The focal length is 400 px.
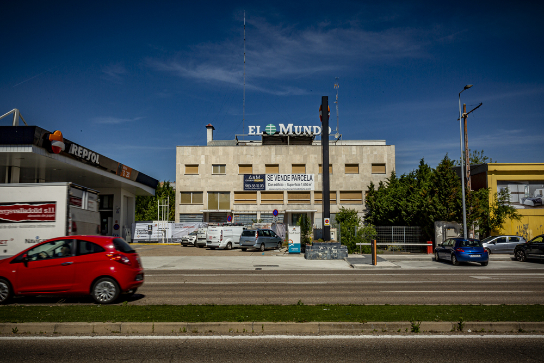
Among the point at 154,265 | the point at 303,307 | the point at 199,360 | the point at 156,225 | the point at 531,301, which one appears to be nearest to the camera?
the point at 199,360

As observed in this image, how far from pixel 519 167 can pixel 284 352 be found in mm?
34687

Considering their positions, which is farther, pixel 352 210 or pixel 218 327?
pixel 352 210

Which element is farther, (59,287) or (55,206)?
(55,206)

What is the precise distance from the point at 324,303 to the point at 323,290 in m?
2.55

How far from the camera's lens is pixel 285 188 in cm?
5062

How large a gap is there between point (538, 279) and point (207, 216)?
4024 centimetres

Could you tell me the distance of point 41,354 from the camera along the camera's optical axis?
5977mm

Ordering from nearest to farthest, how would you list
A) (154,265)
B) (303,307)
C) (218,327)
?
(218,327) < (303,307) < (154,265)

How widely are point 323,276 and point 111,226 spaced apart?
32492 mm

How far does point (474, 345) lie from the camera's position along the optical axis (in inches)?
251

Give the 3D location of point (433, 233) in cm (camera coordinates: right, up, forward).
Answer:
(1199, -384, 2994)

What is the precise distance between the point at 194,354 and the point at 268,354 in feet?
3.62

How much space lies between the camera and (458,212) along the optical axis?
28.7m

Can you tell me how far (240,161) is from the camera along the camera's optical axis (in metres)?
51.2

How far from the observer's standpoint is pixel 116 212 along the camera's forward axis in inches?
1697

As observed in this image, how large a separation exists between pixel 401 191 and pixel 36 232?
30026 mm

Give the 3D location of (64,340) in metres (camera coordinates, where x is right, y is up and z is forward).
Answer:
(-3.44, -2.63, 6.68)

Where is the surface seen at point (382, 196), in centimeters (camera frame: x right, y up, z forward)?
(1124, -155, 4109)

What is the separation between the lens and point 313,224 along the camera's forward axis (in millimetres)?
49562

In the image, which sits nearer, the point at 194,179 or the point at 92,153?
the point at 92,153

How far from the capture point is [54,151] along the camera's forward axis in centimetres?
2395

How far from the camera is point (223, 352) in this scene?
239 inches
